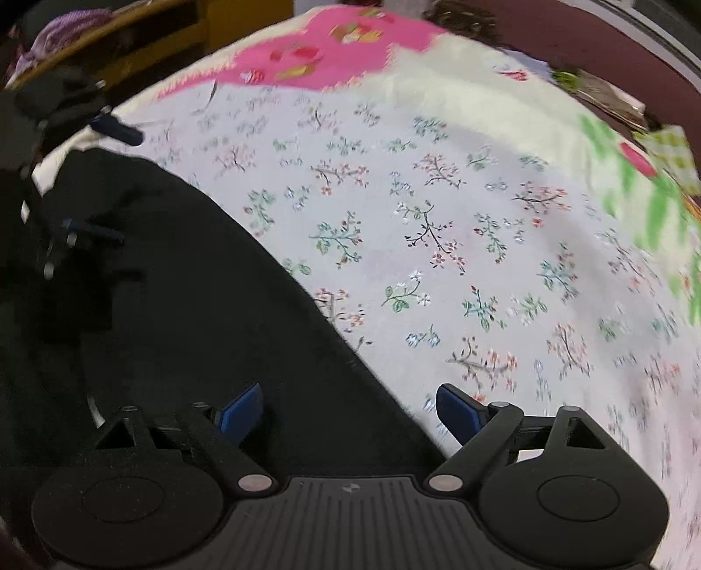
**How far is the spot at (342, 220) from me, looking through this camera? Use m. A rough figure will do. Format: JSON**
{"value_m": 0.28}

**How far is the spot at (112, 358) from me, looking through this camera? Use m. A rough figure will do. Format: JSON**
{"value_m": 0.20}

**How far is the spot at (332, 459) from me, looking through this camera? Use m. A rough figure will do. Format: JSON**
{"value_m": 0.18}

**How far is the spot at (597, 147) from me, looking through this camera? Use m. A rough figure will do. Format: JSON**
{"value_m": 0.33}

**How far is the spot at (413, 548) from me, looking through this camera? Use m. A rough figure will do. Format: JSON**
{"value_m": 0.04}

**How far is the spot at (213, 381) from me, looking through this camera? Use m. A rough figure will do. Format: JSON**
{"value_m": 0.20}

